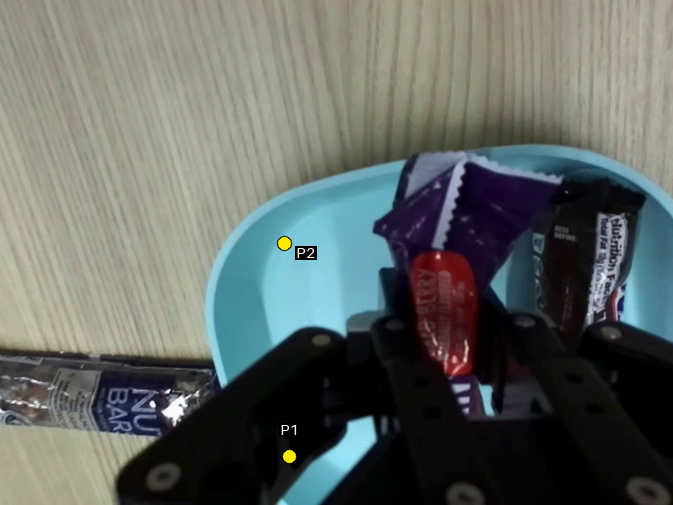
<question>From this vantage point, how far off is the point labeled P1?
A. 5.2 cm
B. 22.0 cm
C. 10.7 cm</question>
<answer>C</answer>
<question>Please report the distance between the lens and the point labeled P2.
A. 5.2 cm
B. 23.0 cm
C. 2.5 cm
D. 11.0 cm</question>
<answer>B</answer>
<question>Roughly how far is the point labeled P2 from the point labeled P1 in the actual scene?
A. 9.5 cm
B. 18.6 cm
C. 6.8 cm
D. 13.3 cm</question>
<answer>D</answer>
